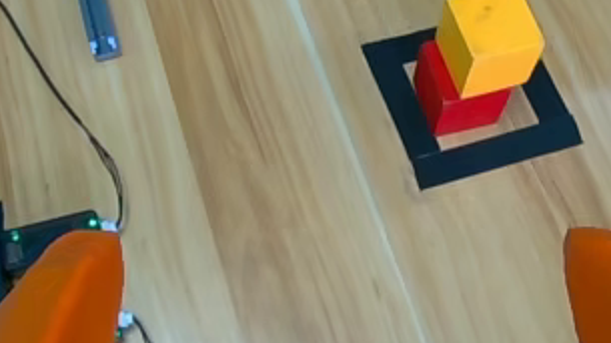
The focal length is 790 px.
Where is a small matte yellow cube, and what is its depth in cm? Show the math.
Position in the image: (489, 37)
Edge pixels: (443, 54), (536, 23)
Apparent span = sqrt((536 - 443)**2 + (54 - 23)**2) = 98 px
Physical span ~ 4.9 cm
Depth = focal length * physical span / apparent span = 790 * 4.9 / 98 = 39.5 cm
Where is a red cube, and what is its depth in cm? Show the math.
Position in the image: (449, 115)
Edge pixels: (412, 75), (493, 123)
Apparent span = sqrt((493 - 412)**2 + (123 - 75)**2) = 94 px
Physical span ~ 5.5 cm
Depth = focal length * physical span / apparent span = 790 * 5.5 / 94 = 46.2 cm
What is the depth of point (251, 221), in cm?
44.0
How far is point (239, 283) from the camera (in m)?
0.427
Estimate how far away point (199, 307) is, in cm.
42.2
